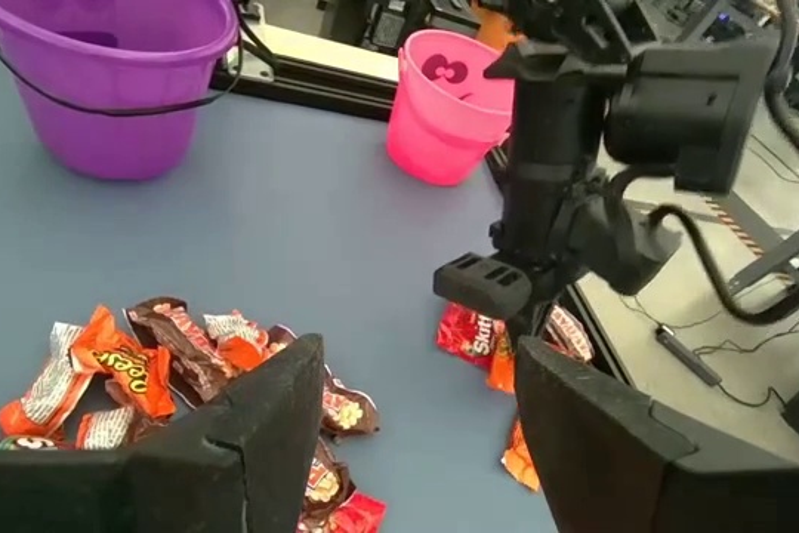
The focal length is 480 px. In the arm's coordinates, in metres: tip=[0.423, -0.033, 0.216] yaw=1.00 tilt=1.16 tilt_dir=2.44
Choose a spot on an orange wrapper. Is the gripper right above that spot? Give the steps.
Orange wrapper: pixel (110, 353)
Where the gripper would land: below the image
Error right in the image ~ -0.115 m
Error up in the image ~ 0.091 m
Image right, in the arm's axes = (cos(yaw), sin(yaw)) = (cos(1.00), sin(1.00)) = (0.540, 0.841)
Image up, in the arm's axes = (-sin(yaw), cos(yaw)) = (-0.841, 0.540)
Move = error right * image right + error up * image up = -0.115 * (0.540, 0.841) + 0.091 * (-0.841, 0.540) = (-0.139, -0.048) m
New position = tip + move = (0.423, -0.033) + (-0.139, -0.048) = (0.284, -0.081) m
Distance to move = sqrt((-0.139)**2 + (-0.048)**2) = 0.147 m
Lined up (within 0.02 m)? 0.147 >= 0.02, so no
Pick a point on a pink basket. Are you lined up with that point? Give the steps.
Pink basket: pixel (452, 111)
Where the gripper would land: below the image
Error right in the image ~ 0.095 m
Error up in the image ~ 0.372 m
Image right, in the arm's axes = (cos(yaw), sin(yaw)) = (cos(1.00), sin(1.00)) = (0.540, 0.841)
Image up, in the arm's axes = (-sin(yaw), cos(yaw)) = (-0.841, 0.540)
Move = error right * image right + error up * image up = 0.095 * (0.540, 0.841) + 0.372 * (-0.841, 0.540) = (-0.262, 0.281) m
New position = tip + move = (0.423, -0.033) + (-0.262, 0.281) = (0.161, 0.248) m
Distance to move = sqrt((-0.262)**2 + 0.281**2) = 0.384 m
Lined up (within 0.02 m)? 0.384 >= 0.02, so no
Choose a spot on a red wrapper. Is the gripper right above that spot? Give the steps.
Red wrapper: pixel (468, 332)
Where the gripper would land: below the image
Error right in the image ~ 0.134 m
Error up in the image ~ 0.189 m
Image right, in the arm's axes = (cos(yaw), sin(yaw)) = (cos(1.00), sin(1.00)) = (0.540, 0.841)
Image up, in the arm's axes = (-sin(yaw), cos(yaw)) = (-0.841, 0.540)
Move = error right * image right + error up * image up = 0.134 * (0.540, 0.841) + 0.189 * (-0.841, 0.540) = (-0.087, 0.215) m
New position = tip + move = (0.423, -0.033) + (-0.087, 0.215) = (0.336, 0.182) m
Distance to move = sqrt((-0.087)**2 + 0.215**2) = 0.232 m
Lined up (within 0.02 m)? 0.232 >= 0.02, so no
